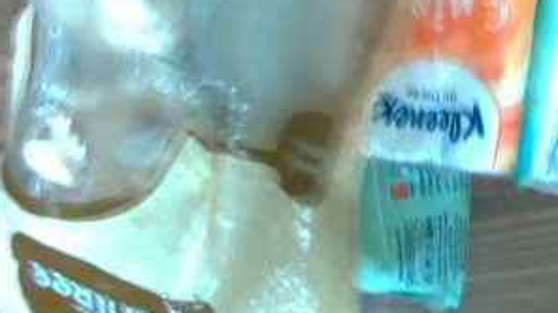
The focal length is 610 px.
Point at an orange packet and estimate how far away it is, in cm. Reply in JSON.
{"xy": [447, 98], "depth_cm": 15.5}
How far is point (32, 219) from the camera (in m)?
0.171
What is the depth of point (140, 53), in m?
0.157
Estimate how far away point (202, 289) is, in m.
0.169
